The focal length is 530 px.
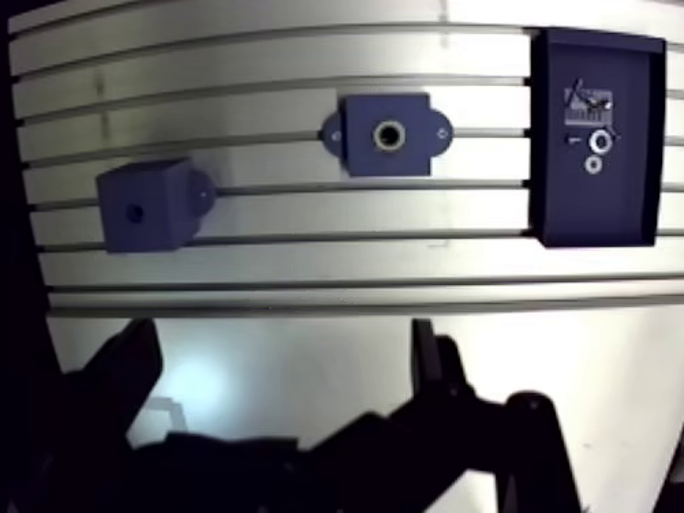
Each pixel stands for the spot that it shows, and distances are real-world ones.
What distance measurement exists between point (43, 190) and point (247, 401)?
0.337 m

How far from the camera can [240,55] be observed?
0.463 meters

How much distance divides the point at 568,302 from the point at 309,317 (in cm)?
27.4

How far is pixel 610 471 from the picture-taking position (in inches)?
22.61

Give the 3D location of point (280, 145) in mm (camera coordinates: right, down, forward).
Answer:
(-59, -106, 490)

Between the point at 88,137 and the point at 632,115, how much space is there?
55.5 cm

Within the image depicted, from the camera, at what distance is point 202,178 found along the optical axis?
49.6cm

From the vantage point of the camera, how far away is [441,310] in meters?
0.523

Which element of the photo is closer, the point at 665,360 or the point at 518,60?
the point at 518,60

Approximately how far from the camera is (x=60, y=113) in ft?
1.631

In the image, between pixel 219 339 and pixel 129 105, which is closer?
pixel 129 105

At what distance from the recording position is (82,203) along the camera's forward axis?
53.0cm

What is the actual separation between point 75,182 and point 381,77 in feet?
1.119

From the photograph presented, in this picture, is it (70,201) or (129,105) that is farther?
(70,201)

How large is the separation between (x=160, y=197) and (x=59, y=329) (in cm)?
25.6

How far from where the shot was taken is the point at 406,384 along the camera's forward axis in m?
0.547

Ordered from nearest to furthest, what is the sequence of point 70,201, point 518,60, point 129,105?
point 518,60, point 129,105, point 70,201

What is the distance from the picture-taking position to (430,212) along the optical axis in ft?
1.637

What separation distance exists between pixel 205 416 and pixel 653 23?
65.2 centimetres

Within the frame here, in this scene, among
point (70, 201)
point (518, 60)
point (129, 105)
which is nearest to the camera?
point (518, 60)

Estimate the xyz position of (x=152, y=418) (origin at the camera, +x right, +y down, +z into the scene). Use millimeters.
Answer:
(-234, 195, 589)

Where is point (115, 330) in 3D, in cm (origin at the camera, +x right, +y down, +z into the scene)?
(-25.9, 8.3, 55.3)

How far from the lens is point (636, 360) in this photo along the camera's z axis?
521mm
